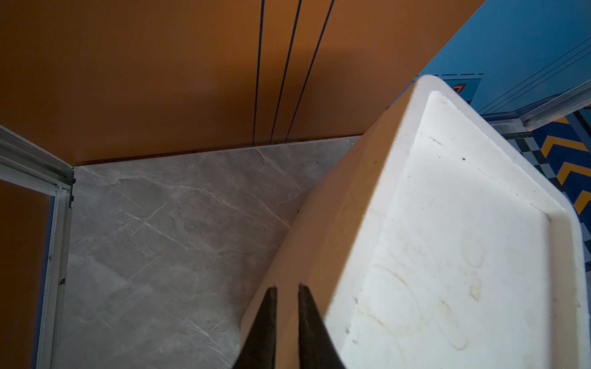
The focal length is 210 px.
Depth estimate for pixel (271, 331), please. Use m. Number only.
0.069
camera to pixel (283, 199) distance pls
Use m. Number only.
0.402
How long would a straight line from pixel (349, 224) to pixel (283, 199) be? Use m. Number only.
0.292
Pick the nearer of pixel (398, 323) and pixel (248, 174).
pixel (398, 323)
Please tell me the depth of pixel (349, 224) as seen from the camera. Use m. Number only.
0.114
What's the camera depth reading for pixel (456, 213)? Use m. Number only.
0.162
Along the viewing direction, how far away is pixel (191, 55)? Use m. Number only.
0.233
For the log: distance between pixel (271, 331) and pixel (398, 323)? Use m. Number only.
0.096
